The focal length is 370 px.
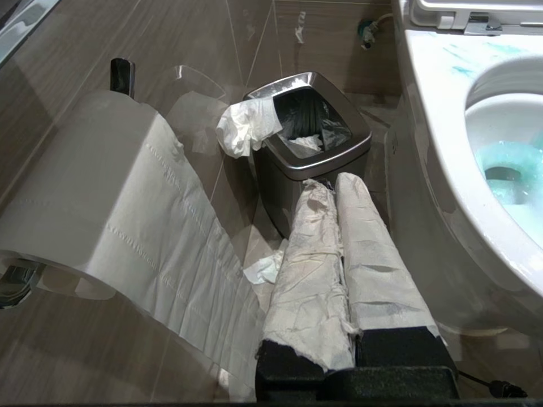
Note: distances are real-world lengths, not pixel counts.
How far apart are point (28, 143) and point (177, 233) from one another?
114 millimetres

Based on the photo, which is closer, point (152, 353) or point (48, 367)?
point (48, 367)

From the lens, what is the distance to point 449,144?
43.7cm

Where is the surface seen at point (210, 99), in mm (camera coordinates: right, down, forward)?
(-90, -157, 560)

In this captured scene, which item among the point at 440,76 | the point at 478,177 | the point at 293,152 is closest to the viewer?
the point at 478,177

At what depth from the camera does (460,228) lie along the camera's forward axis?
1.336ft

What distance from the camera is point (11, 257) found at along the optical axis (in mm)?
166

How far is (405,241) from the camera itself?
0.788 meters

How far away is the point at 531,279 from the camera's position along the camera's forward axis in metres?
0.336

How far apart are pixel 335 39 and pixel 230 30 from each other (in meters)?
0.478

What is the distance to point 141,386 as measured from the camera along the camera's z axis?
1.352 ft

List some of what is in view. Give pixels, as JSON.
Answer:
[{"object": "steel bin", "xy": [308, 147]}]

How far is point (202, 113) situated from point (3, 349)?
374 mm

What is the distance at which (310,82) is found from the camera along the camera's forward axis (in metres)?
0.708

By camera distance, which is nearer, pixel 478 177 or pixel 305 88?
pixel 478 177

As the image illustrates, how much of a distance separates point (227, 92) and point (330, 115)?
196 millimetres

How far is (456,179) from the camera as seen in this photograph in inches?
16.04

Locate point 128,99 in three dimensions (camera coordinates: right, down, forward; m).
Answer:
(-0.083, -0.061, 0.222)
